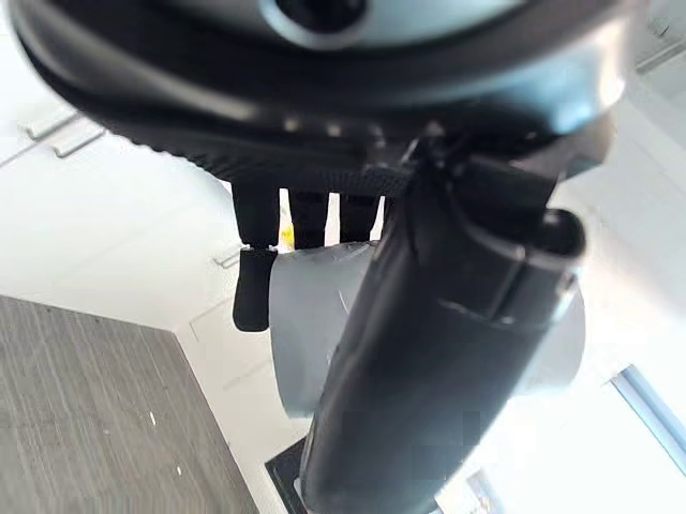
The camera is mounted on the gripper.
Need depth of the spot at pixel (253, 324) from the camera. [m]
0.134 metres from the camera.

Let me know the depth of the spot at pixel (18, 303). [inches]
Looks like 41.9 inches.

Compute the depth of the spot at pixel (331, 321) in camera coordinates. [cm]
The camera is 10.3 centimetres from the spot at pixel (331, 321).

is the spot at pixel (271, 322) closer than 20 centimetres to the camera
yes

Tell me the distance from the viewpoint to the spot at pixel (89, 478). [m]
0.946 metres.

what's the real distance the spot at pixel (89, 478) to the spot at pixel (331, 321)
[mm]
1286 millimetres

